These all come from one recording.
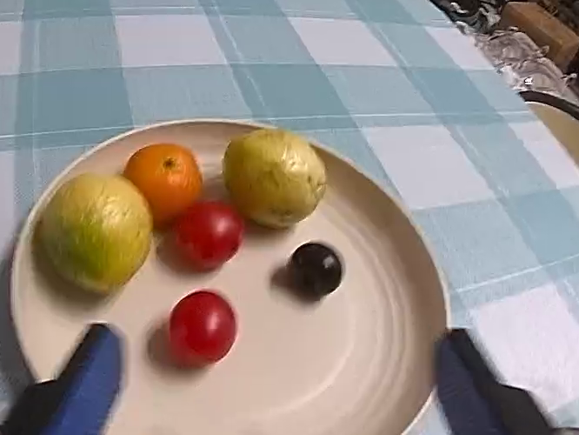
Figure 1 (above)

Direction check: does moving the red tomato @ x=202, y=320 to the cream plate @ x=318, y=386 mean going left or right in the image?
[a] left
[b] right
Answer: [b] right
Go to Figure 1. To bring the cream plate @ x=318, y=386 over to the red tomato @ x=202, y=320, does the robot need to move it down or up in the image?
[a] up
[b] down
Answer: [a] up
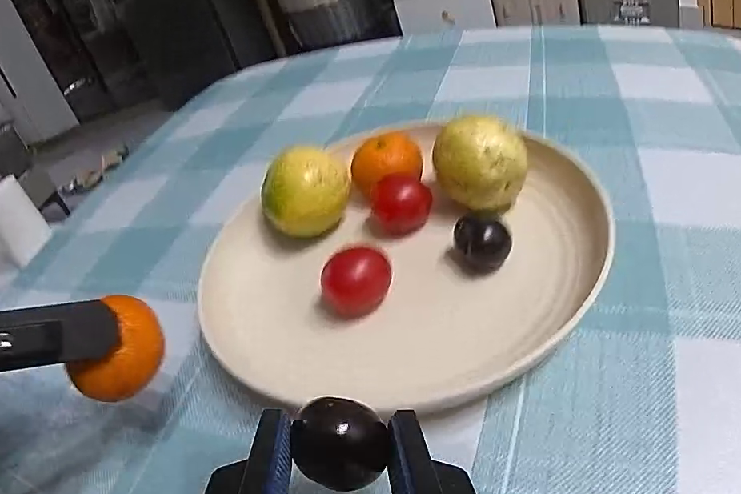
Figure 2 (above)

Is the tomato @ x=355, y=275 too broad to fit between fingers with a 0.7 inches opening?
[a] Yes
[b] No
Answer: [a] Yes
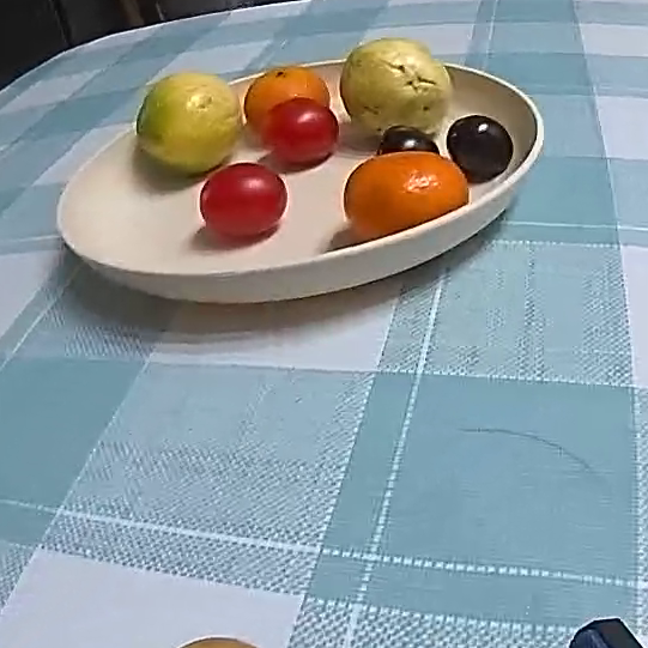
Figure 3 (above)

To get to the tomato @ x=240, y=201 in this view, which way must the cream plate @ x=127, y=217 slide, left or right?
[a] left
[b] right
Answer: [b] right
